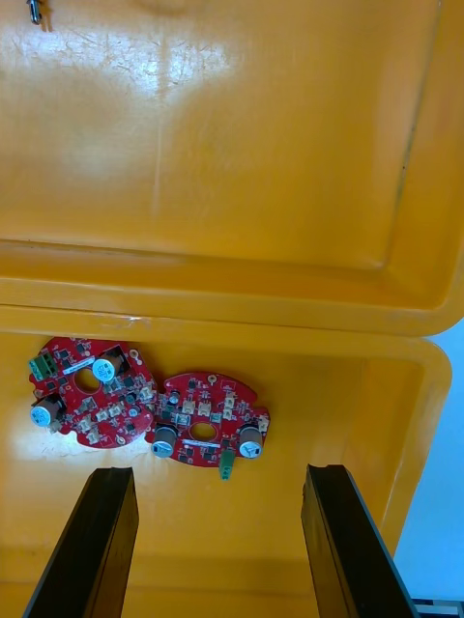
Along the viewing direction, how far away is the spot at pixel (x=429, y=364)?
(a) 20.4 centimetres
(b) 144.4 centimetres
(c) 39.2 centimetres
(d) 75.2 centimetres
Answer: a
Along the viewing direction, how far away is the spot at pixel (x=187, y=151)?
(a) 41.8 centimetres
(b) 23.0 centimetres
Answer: b
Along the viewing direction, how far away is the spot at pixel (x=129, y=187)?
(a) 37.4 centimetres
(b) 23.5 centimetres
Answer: b
